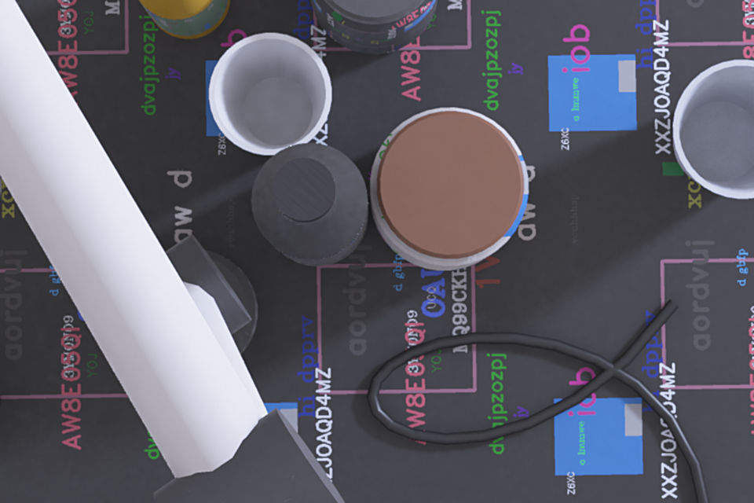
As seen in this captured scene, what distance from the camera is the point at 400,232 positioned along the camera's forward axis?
3.905 ft

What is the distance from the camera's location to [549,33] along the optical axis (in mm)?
1313

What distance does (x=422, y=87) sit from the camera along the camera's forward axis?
4.303 ft

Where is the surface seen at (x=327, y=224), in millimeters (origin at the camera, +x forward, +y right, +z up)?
(1135, -25, 14)

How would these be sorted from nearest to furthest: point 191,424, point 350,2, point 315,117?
point 191,424 < point 350,2 < point 315,117

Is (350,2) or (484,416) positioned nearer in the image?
(350,2)

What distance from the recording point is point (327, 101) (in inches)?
47.71

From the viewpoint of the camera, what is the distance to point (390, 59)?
4.305 ft

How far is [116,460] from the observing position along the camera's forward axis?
1304 mm

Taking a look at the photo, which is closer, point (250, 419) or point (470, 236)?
point (250, 419)

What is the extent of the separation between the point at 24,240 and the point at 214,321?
26.9cm

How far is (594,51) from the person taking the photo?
4.306 feet

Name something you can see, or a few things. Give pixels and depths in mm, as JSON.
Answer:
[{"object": "jar", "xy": [448, 189], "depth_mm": 1191}]

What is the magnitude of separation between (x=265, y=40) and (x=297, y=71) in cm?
6.5

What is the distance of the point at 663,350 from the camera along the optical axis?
1306mm

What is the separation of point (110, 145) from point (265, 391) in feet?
0.551

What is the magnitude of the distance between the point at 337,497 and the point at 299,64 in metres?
0.424

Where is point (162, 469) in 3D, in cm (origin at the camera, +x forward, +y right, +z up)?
(130.4, -12.4, -12.5)
